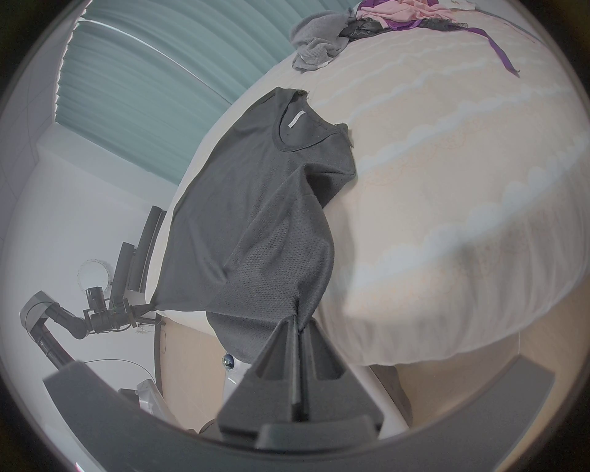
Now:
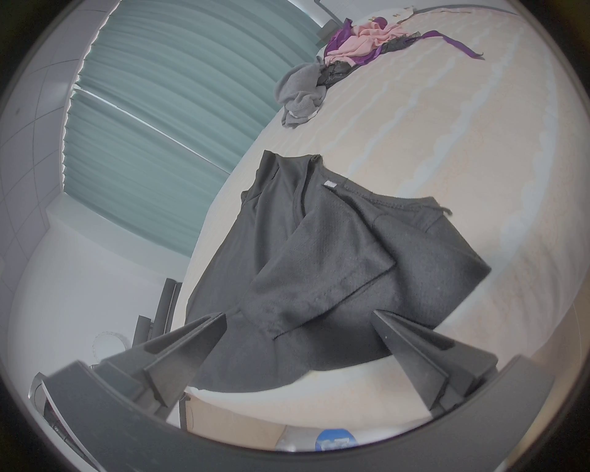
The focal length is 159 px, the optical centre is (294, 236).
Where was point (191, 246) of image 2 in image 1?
[180, 175]
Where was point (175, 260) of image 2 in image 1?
[163, 188]
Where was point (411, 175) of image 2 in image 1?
[374, 152]
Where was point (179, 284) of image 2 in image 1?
[164, 212]
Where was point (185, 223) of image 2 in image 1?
[177, 151]
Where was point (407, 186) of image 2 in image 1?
[366, 161]
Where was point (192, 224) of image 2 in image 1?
[184, 153]
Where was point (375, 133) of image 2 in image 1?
[366, 102]
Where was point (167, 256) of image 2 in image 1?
[155, 183]
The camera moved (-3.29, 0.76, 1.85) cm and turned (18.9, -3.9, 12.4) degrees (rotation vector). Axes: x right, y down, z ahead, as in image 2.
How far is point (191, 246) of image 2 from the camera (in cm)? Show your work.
In image 1: (180, 175)
Lens distortion: too large to triangulate
Depth by eye ≈ 226.4 cm
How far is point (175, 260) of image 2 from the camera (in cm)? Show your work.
In image 1: (163, 188)
Lens distortion: too large to triangulate
Depth by eye ≈ 217.7 cm
